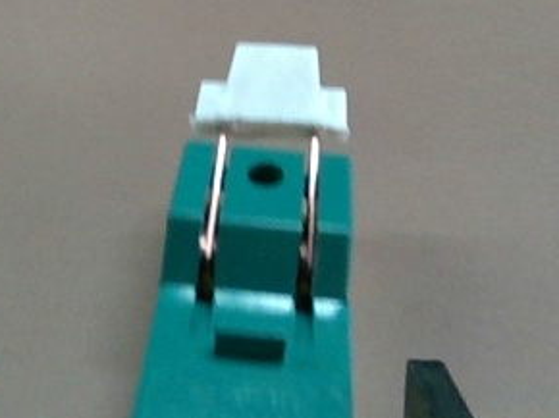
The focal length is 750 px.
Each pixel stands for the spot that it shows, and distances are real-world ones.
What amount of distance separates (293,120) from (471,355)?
78 mm

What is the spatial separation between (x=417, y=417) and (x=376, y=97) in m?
0.159

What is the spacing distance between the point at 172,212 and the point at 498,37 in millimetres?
212

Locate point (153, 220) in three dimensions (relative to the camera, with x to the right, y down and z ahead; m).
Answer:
(-0.038, 0.003, 0.226)

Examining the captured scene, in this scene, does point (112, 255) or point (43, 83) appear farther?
point (43, 83)

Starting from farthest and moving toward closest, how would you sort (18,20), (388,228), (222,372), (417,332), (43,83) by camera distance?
(18,20) > (43,83) > (388,228) > (417,332) > (222,372)

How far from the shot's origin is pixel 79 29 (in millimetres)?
300

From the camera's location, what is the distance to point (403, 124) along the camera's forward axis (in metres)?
0.271

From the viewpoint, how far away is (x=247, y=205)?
165 millimetres

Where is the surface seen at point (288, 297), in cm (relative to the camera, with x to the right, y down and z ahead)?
(0.2, 1.9, 16.7)

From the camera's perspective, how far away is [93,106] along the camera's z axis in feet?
0.867

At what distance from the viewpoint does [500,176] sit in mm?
254

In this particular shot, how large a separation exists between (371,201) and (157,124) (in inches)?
3.13

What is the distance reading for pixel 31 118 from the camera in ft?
0.840

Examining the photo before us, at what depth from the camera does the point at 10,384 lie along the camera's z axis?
0.183 meters

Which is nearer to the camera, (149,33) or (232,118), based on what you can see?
(232,118)

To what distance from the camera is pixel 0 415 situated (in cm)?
17.7

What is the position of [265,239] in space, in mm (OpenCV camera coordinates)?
(-3, 6, 163)

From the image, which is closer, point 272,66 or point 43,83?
point 272,66

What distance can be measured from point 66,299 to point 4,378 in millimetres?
27

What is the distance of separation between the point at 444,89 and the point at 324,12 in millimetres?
71

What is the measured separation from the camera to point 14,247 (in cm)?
21.4

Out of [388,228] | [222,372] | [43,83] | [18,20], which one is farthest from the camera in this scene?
[18,20]
